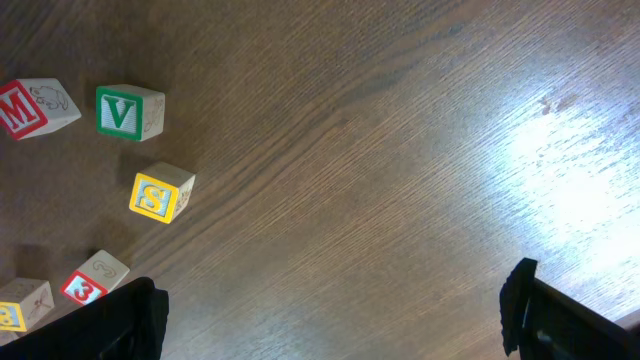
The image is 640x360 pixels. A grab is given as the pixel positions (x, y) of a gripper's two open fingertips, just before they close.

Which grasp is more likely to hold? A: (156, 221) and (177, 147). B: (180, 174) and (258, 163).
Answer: A

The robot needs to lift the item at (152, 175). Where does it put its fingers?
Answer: [[176, 150], [178, 223]]

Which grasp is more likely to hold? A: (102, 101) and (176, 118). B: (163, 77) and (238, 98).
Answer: A

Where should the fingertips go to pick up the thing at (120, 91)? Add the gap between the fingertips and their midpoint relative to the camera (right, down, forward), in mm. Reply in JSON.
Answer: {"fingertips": [[136, 62], [141, 152]], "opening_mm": 64, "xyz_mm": [-126, -49, 228]}

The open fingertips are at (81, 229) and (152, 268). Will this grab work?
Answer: No

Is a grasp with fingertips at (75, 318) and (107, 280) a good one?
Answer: No

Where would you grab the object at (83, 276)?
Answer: [[77, 253], [126, 292]]

